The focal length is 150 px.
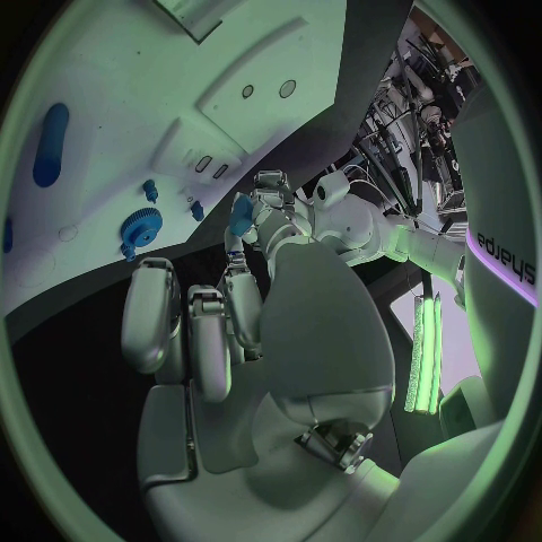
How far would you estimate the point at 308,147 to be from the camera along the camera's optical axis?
303 mm

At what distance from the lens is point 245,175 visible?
0.262 metres

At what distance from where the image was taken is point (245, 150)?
0.607 ft

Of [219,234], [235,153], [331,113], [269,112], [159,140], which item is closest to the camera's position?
[159,140]

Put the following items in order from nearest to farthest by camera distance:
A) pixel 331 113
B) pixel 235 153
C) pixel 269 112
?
pixel 269 112 → pixel 235 153 → pixel 331 113

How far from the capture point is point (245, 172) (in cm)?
25.1

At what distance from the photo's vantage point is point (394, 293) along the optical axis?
2.005 m

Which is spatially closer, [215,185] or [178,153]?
[178,153]

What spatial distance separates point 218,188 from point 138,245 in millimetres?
148

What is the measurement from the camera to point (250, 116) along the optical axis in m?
0.133

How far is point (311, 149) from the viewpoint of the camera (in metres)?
0.321

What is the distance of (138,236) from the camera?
15.1cm

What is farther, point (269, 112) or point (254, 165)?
point (254, 165)

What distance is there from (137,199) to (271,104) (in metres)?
0.175

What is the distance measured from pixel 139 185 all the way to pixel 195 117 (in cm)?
8.2

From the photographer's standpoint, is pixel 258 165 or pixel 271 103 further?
pixel 258 165

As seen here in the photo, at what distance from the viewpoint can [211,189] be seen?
0.745 feet

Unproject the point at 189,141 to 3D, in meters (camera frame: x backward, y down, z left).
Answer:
(-0.115, -0.099, 0.075)

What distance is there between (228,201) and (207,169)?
0.480 ft

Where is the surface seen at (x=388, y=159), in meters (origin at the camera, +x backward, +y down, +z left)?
(-0.539, -0.445, -0.610)

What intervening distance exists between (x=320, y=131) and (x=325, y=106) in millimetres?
83

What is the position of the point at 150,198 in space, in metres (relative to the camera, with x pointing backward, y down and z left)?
(-0.126, -0.061, 0.124)

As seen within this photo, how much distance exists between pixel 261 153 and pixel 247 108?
10.5cm
